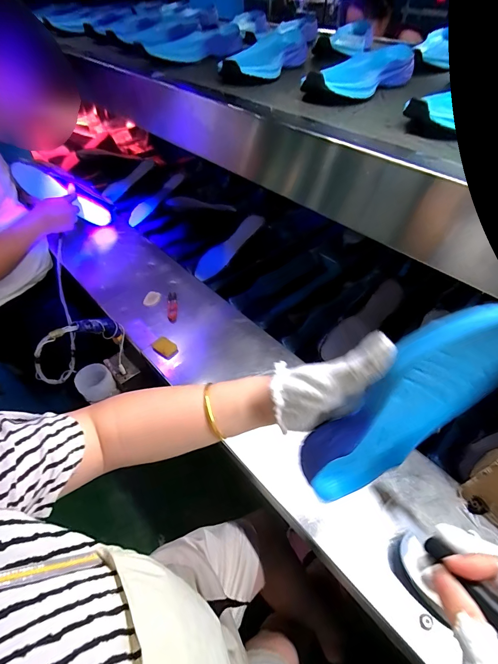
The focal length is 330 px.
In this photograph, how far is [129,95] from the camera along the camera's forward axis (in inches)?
27.77

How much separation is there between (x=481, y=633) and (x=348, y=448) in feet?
0.44

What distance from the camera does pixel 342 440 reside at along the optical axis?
301 mm

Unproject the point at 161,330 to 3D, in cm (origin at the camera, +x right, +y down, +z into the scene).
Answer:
(-20.2, -0.4, 75.2)

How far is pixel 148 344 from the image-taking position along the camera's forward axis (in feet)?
2.37

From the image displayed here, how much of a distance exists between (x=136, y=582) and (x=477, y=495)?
50.7cm

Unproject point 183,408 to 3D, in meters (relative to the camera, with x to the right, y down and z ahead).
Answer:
(-0.067, 0.079, 0.334)

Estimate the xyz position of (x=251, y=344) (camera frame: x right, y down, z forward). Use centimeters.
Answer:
(0.6, 2.6, 71.1)

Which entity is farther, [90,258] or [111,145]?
[111,145]

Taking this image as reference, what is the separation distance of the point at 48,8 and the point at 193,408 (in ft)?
5.27

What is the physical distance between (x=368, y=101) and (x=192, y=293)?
543 millimetres

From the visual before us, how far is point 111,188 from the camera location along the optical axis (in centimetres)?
123.3

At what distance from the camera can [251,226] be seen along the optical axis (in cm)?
96.1

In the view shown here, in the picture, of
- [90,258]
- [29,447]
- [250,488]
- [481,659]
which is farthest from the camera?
[250,488]

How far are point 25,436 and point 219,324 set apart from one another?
0.53 m

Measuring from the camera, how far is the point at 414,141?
408 mm

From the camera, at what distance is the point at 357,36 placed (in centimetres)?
83.0

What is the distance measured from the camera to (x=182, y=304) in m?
0.82

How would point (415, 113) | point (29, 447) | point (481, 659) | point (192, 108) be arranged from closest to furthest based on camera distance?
point (481, 659)
point (29, 447)
point (415, 113)
point (192, 108)

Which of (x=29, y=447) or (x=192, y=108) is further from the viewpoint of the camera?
(x=192, y=108)

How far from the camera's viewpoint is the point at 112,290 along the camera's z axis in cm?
86.9

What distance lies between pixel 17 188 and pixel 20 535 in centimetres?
114.1

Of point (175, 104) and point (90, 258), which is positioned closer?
point (175, 104)
